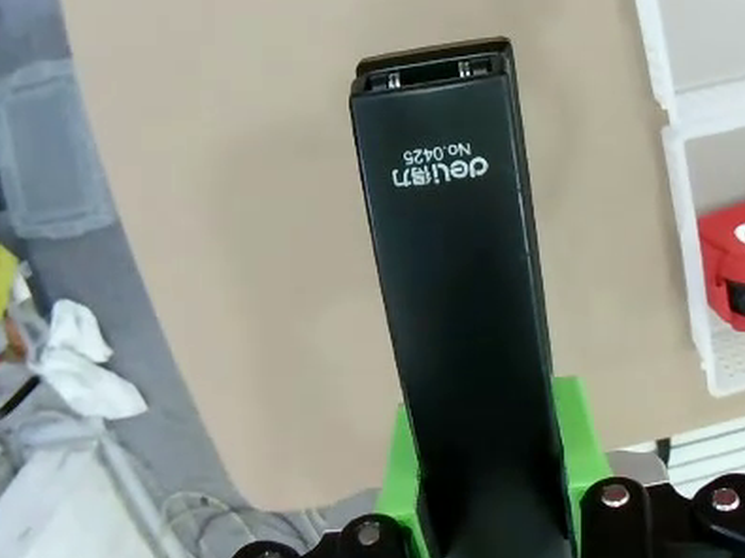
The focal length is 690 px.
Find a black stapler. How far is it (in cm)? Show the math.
Position in the image: (461, 304)
Edge pixels: (392, 335), (545, 315)
Size in the image = sqrt((545 - 392)**2 + (335 - 315)**2) = 154 px
Physical size ~ 2.6 cm
Depth = focal length * physical size / size in the image = 690 * 2.6 / 154 = 11.6 cm
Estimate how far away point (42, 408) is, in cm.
157.6
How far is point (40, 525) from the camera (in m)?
1.274
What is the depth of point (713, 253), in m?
0.486
